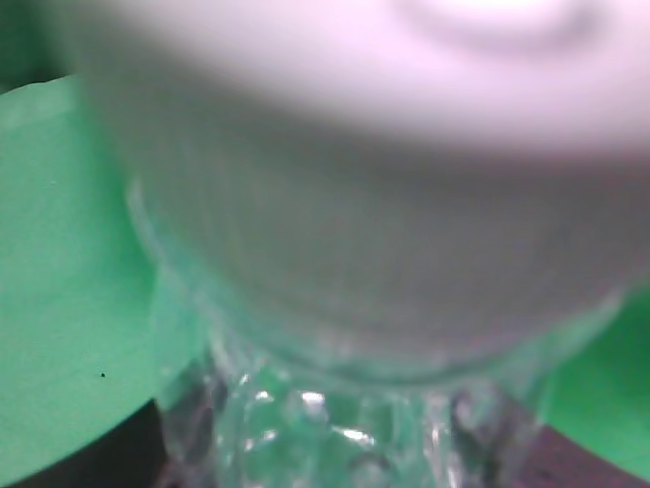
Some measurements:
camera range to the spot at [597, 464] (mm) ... 65
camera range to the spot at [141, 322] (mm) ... 412
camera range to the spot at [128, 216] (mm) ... 482
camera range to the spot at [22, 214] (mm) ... 498
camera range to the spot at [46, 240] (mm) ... 475
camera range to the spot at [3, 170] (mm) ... 538
